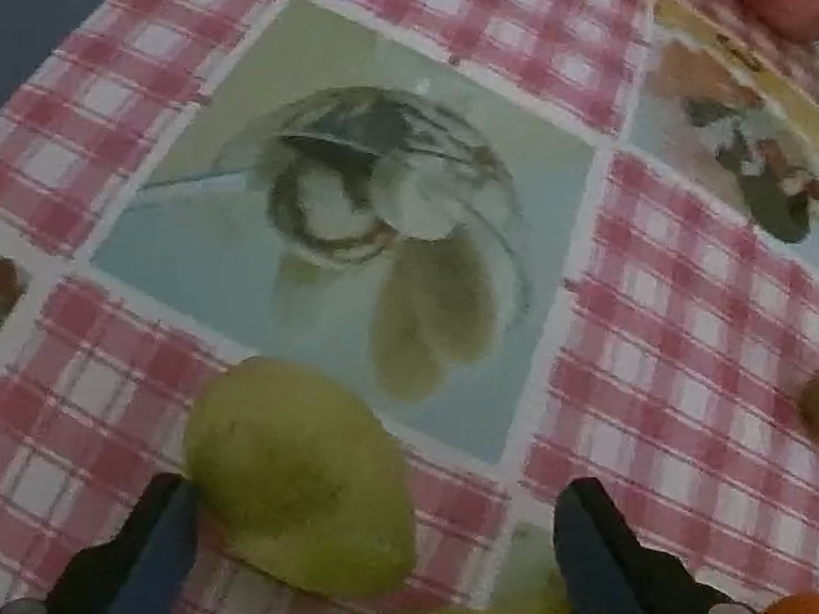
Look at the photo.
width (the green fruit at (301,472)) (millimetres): 36
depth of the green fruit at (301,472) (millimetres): 117
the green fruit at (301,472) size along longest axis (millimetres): 52
